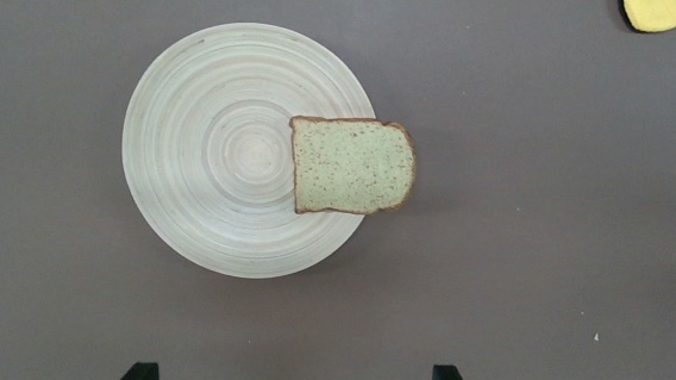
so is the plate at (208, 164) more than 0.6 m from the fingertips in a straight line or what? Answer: no
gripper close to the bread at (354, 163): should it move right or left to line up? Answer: right
